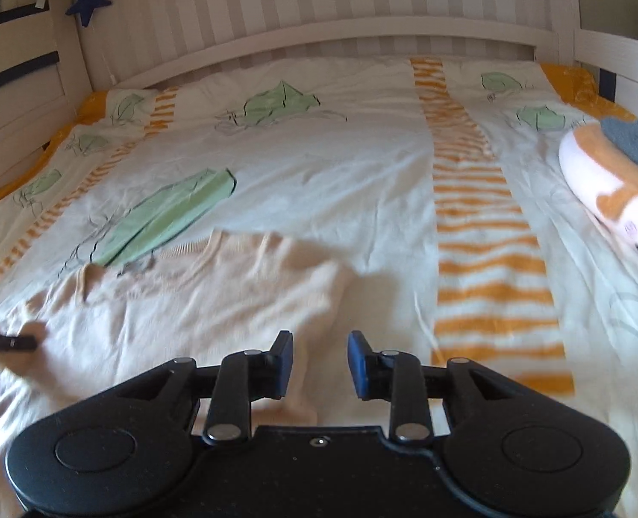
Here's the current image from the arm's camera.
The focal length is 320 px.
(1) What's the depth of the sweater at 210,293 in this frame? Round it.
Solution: 10 inches
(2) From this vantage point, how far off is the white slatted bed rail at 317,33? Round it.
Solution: 32 inches
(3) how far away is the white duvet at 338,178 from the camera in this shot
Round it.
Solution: 15 inches
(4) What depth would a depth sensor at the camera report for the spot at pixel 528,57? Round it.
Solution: 28 inches
